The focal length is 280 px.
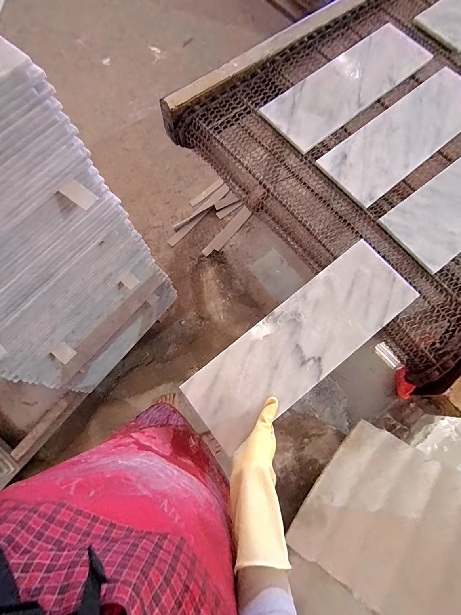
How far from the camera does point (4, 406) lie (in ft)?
3.92

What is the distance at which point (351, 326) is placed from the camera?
0.55m

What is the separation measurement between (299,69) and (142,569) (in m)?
1.03

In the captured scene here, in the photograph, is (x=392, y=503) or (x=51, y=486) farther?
(x=392, y=503)

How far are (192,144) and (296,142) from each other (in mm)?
265

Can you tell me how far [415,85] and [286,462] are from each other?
1361 millimetres

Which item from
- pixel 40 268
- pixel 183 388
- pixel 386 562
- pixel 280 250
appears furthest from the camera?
pixel 280 250

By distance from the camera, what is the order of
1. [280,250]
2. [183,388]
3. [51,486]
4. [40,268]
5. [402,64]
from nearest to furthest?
[51,486] < [183,388] < [40,268] < [402,64] < [280,250]

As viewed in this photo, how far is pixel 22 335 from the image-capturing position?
67.0 cm

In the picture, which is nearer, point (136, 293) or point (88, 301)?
point (88, 301)

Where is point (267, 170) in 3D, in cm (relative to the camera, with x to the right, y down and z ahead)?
(8.6, -31.7, 65.6)

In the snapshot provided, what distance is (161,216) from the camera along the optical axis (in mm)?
1563

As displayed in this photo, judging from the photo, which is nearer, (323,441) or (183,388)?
(183,388)

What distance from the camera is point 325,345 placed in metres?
0.55

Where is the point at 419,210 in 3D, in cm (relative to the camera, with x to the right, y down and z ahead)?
(41.9, -21.5, 62.9)

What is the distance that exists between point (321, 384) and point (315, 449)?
281 mm

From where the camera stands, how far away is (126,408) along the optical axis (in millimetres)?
1229

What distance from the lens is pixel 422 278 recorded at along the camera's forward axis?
59.3 centimetres

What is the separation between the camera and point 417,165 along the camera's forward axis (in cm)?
66.6

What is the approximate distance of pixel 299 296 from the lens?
0.57 metres

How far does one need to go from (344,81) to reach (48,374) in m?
1.15

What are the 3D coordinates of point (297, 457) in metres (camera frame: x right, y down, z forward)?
(0.288, 0.646, 1.226)

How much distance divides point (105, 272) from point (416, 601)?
1553 millimetres
